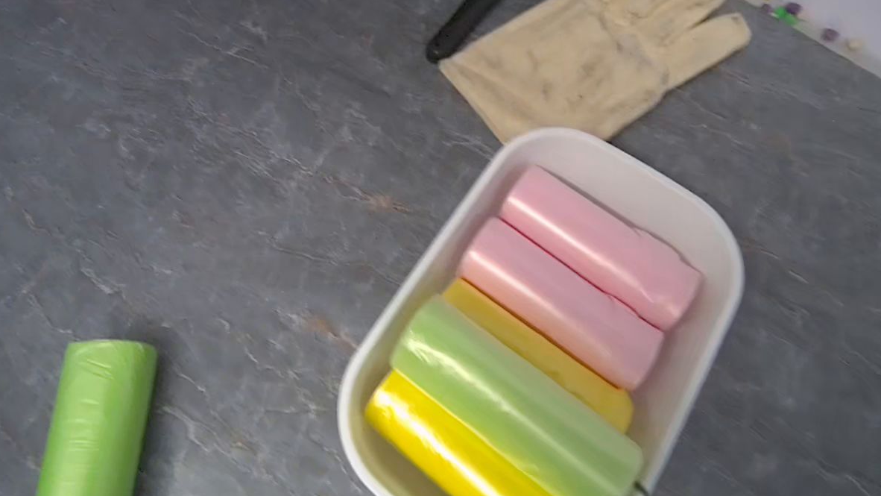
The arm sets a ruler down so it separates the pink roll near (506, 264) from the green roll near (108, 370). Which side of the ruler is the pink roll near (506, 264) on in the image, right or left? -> right
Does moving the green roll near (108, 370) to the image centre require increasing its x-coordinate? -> yes
